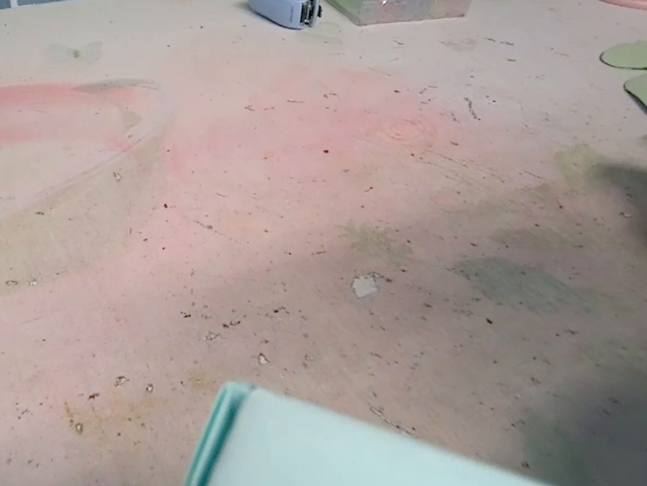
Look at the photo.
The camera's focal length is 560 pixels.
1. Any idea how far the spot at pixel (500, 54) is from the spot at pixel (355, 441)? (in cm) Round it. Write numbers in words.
forty-five centimetres
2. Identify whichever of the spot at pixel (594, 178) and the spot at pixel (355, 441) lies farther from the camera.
the spot at pixel (594, 178)
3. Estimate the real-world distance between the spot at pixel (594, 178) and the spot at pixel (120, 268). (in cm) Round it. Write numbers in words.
twenty-five centimetres
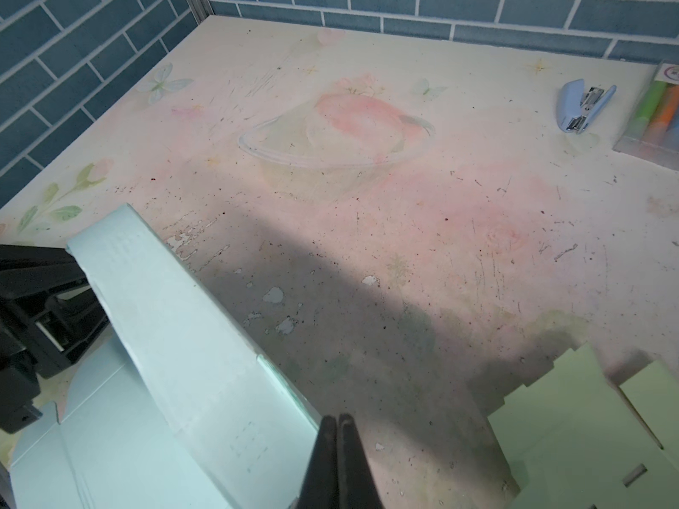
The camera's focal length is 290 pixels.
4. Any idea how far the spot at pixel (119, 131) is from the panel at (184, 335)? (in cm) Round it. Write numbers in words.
fifty-three centimetres
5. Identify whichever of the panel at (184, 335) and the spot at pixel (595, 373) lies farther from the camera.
the spot at pixel (595, 373)
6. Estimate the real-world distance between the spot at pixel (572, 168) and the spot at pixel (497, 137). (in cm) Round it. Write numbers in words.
nine centimetres
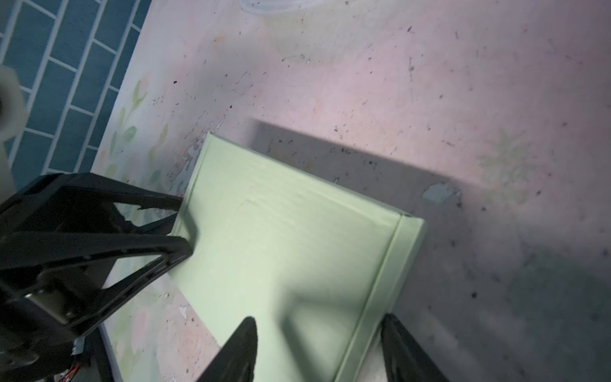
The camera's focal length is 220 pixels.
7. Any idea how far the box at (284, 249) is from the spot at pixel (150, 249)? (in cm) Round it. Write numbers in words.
nine centimetres
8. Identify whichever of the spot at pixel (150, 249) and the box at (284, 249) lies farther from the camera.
the spot at pixel (150, 249)
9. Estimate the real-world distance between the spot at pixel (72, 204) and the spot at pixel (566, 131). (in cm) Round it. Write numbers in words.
twenty-eight centimetres
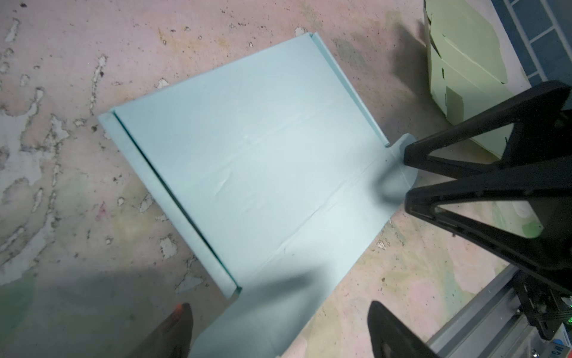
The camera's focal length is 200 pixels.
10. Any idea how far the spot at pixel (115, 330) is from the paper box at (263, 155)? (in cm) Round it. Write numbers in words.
twelve centimetres
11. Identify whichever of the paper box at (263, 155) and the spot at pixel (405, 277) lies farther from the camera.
the spot at pixel (405, 277)
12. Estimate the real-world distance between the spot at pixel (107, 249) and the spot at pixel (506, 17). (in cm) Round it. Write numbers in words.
eighty-three centimetres
